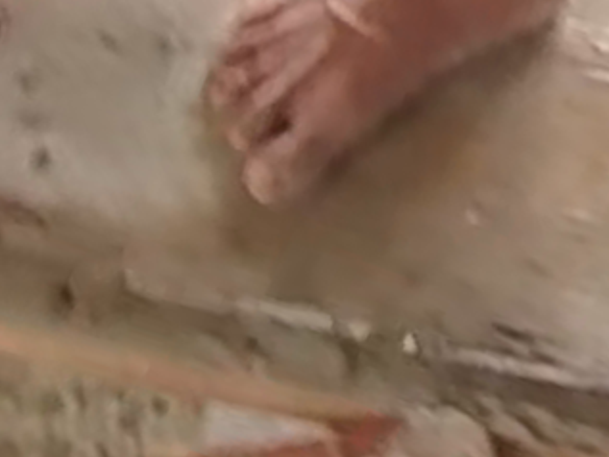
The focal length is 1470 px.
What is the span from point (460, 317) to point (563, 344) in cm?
5.3

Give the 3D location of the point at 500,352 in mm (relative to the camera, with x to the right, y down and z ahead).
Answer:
(97, 62, 744)

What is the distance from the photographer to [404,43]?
29.69 inches

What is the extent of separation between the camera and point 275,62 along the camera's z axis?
2.532 ft

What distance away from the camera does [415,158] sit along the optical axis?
2.533 ft

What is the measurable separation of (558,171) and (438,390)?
0.14 meters

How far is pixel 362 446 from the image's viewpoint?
751mm

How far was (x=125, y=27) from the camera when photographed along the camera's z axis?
801 millimetres

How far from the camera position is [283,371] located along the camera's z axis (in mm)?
730

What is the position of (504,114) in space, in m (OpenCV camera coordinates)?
(0.106, -0.061, 0.791)

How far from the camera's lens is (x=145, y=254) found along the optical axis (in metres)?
0.74

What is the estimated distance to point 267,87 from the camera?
76.7 cm

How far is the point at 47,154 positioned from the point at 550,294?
26.7cm

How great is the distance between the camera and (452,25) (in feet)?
2.50

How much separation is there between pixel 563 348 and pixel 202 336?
0.593 ft

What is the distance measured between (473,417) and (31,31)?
308 mm

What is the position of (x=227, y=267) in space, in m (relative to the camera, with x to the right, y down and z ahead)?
(-0.039, 0.020, 0.741)

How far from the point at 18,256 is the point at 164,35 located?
6.06 inches
